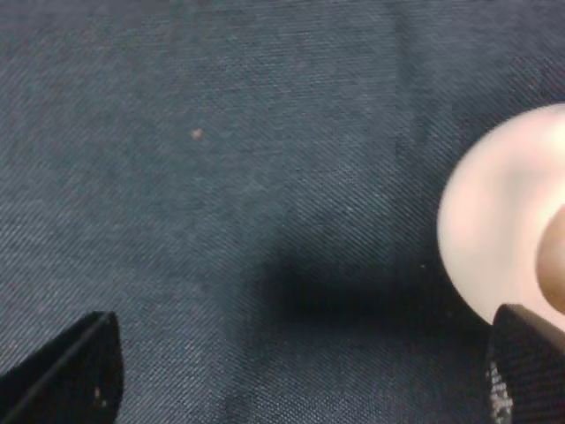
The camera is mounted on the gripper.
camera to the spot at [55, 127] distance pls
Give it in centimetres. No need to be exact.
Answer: 21 cm
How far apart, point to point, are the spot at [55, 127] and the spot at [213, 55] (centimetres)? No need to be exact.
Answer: 7 cm
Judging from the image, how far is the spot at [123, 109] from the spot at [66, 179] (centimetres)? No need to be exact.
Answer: 4 cm
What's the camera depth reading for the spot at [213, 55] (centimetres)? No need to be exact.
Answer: 20 cm
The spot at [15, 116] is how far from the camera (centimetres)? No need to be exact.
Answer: 20 cm
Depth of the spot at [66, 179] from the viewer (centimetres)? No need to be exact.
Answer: 21 cm
